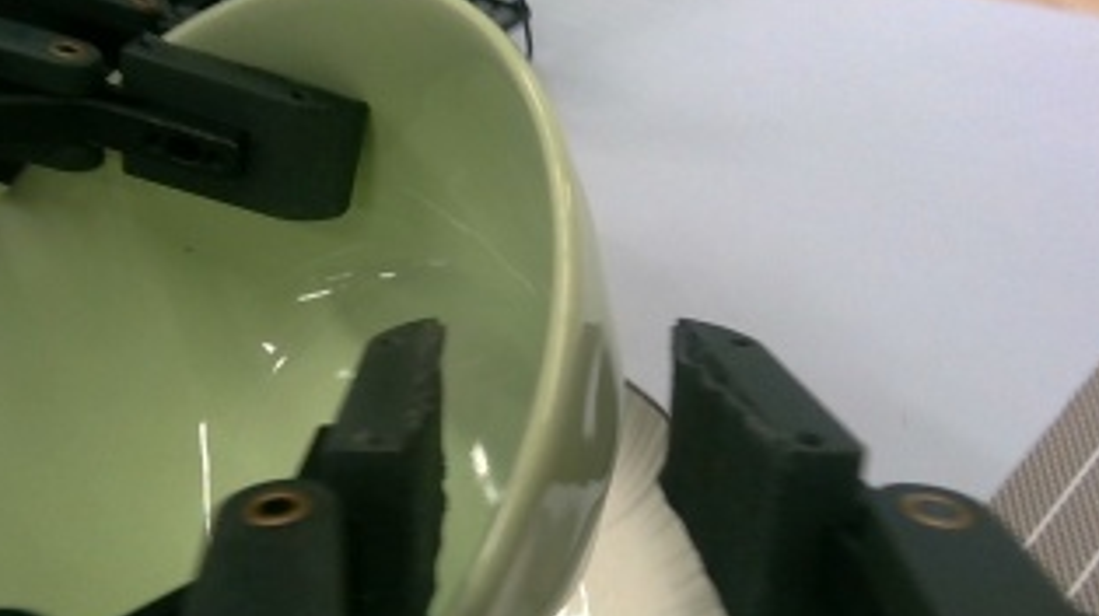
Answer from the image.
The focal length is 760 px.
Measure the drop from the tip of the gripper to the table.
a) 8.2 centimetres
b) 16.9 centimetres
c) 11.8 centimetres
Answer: c)
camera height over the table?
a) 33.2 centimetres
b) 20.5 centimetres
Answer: b)
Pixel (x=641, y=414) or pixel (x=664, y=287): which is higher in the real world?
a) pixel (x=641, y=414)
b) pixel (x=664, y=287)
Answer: a)
